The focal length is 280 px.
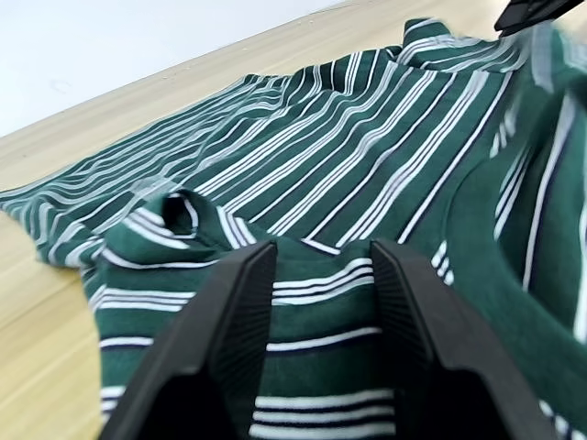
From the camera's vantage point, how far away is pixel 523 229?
0.386ft

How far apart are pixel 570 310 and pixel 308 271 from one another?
90mm

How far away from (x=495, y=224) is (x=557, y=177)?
0.037 metres

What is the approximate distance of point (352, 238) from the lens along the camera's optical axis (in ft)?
0.441

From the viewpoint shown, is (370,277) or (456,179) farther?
(456,179)

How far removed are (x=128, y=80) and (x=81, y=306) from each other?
0.601m

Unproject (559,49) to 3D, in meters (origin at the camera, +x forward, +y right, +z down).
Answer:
(0.196, 0.189, -0.135)

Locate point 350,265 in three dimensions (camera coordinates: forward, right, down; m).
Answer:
(0.108, 0.020, 0.012)

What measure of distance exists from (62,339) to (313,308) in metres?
0.113

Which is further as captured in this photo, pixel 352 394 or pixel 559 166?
pixel 559 166

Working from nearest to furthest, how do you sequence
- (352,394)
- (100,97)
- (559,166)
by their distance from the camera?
(352,394), (559,166), (100,97)

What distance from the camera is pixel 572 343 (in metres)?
0.075

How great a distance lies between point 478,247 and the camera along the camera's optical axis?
0.361 feet

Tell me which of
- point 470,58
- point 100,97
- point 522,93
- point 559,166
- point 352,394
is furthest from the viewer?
point 100,97

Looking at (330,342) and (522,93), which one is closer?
(330,342)

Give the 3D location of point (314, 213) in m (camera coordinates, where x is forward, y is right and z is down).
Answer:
(0.158, 0.008, -0.013)

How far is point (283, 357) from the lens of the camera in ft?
0.297

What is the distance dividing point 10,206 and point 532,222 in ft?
1.210

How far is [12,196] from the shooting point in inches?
10.15

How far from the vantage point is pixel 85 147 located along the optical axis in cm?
34.2

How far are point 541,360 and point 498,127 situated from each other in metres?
0.158

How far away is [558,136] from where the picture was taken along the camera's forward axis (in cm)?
13.9

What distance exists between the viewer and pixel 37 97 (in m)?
0.483
